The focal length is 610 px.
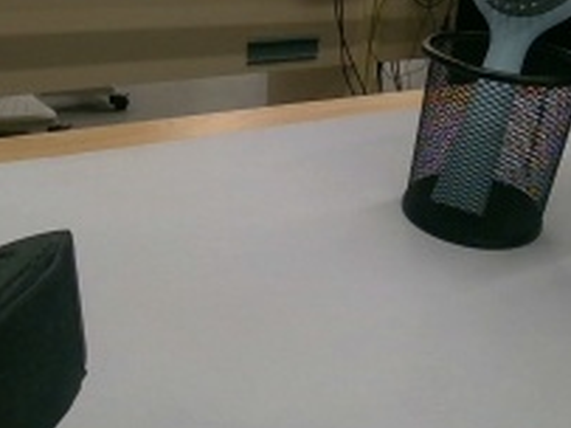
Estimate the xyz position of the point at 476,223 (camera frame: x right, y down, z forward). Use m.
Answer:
(0.104, 0.005, 0.330)

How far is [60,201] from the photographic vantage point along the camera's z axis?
1.159ft

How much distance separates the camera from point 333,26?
1.62 meters

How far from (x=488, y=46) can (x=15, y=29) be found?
1.21 m

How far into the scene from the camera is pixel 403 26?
1.72m

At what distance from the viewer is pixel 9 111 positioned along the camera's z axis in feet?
5.97

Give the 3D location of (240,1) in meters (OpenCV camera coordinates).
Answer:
(-0.109, -0.518, 1.491)

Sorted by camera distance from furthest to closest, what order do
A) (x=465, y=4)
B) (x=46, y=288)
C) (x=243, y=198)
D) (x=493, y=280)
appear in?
(x=465, y=4)
(x=243, y=198)
(x=493, y=280)
(x=46, y=288)

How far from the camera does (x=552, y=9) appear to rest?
29.7cm

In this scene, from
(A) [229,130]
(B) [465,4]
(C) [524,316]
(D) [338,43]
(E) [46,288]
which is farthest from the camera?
(D) [338,43]

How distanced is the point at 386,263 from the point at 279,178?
109 millimetres

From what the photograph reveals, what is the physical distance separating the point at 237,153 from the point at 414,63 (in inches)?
58.18

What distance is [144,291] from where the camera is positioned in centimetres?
28.4

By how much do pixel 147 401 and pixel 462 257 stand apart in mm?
183

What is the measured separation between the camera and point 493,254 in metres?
0.33

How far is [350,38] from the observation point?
1.66 m

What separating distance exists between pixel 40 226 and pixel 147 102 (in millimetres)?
1960

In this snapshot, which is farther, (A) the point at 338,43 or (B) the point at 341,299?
(A) the point at 338,43

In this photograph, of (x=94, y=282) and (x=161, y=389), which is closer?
(x=161, y=389)

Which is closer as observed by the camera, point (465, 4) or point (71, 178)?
point (71, 178)

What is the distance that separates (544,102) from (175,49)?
51.43 inches

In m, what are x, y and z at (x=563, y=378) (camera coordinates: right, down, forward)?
(0.114, 0.068, 0.247)

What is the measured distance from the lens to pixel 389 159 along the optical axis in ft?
1.43
